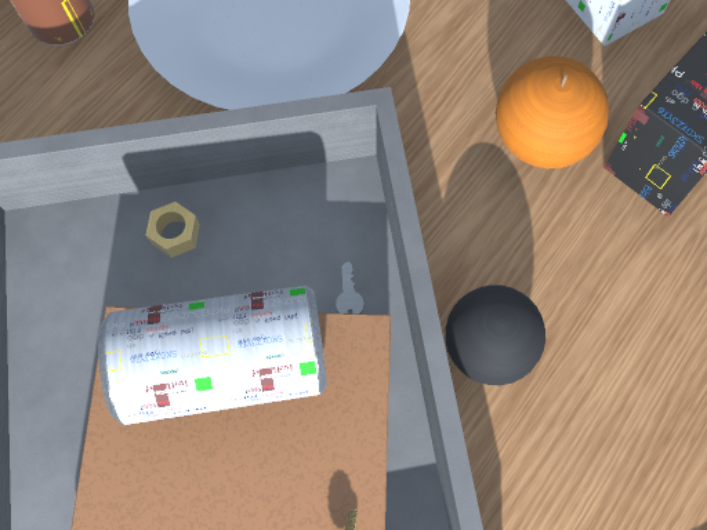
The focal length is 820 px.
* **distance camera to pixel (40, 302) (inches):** 23.3
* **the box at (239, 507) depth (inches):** 19.6
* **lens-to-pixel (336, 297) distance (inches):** 23.2
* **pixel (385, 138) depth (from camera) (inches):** 21.7
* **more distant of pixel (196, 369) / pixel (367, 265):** pixel (367, 265)
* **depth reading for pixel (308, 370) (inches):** 18.4
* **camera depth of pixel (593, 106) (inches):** 22.1
